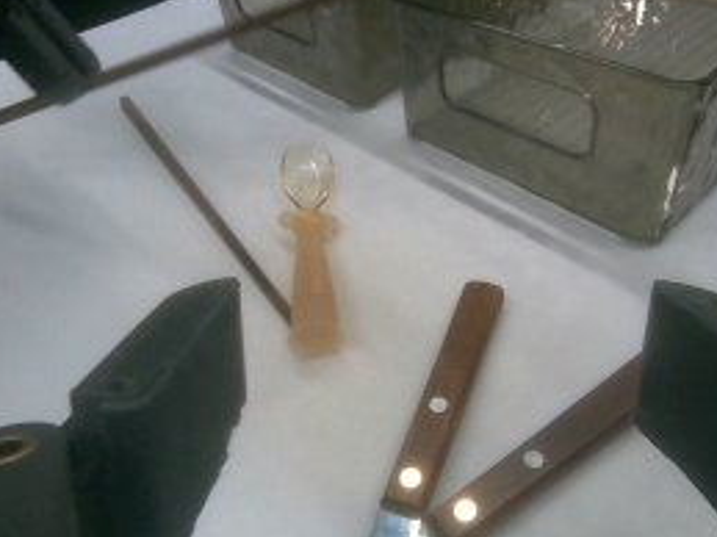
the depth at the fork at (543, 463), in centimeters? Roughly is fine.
18 centimeters
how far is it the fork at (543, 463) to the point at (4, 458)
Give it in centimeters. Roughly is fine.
15 centimeters
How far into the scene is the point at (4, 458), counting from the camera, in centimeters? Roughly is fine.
6 centimeters
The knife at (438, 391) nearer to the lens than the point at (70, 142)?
Yes
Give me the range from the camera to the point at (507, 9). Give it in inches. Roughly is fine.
14 inches
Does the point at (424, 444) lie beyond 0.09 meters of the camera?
Yes
